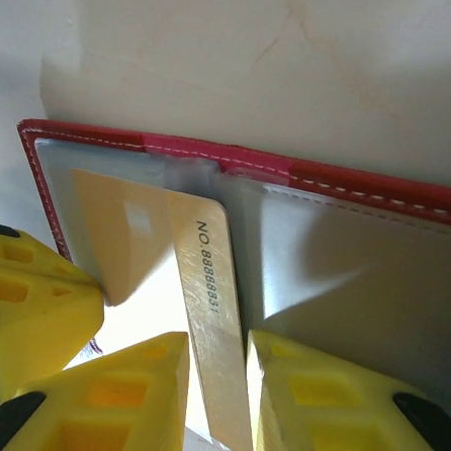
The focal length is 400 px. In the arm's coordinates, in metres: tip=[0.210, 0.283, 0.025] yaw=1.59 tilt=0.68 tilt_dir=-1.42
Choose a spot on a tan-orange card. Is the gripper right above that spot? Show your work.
Tan-orange card: pixel (200, 259)
Where the gripper would land: (226, 342)
Offset right in the picture: about -0.008 m
Offset up in the picture: about 0.022 m
Picture right, in the arm's axes = (cos(yaw), sin(yaw)) = (cos(1.59), sin(1.59)) = (-0.019, 1.000)
Picture up, in the arm's axes = (-sin(yaw), cos(yaw)) = (-1.000, -0.019)
Move = offset right * picture right + offset up * picture up = -0.008 * (-0.019, 1.000) + 0.022 * (-1.000, -0.019) = (-0.022, -0.008) m
Goal = tip + move = (0.210, 0.283) + (-0.022, -0.008) = (0.188, 0.275) m
Length of the move = sqrt((-0.022)^2 + (-0.008)^2) = 0.023 m
Lined up (within 0.02 m)? 0.023 >= 0.02, so no
